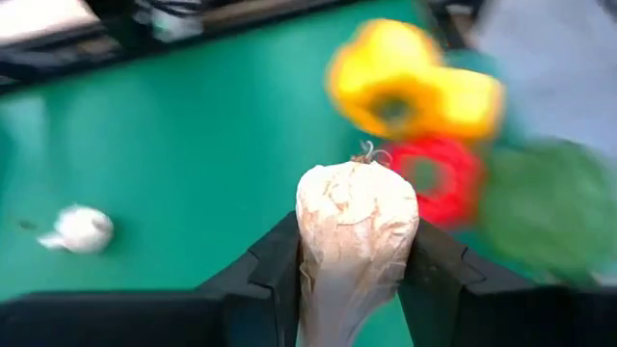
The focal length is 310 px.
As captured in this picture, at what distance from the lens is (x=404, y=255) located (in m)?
0.08

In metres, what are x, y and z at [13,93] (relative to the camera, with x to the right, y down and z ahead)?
(-0.391, -0.104, 0.408)

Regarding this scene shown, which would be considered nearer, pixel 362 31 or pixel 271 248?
pixel 271 248

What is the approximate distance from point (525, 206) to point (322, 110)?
8.75 inches

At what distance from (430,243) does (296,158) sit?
260 millimetres

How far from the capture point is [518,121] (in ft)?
1.03

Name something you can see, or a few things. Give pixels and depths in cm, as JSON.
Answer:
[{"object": "white garlic bulb", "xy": [354, 231], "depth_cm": 8.0}]

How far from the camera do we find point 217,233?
30.8 centimetres

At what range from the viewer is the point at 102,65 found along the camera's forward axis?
0.40 m

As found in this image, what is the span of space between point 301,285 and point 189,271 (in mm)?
244

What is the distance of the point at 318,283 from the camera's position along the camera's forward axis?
0.08 metres

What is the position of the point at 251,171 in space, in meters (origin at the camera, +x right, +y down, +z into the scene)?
(-0.061, -0.002, 0.330)

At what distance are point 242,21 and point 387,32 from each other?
0.24 m

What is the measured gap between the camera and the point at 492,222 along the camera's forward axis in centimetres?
20.1

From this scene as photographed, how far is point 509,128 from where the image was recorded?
309 millimetres

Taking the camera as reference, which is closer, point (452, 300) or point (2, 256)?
point (452, 300)

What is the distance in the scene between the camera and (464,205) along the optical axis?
0.693ft

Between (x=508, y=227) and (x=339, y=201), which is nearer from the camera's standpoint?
(x=339, y=201)
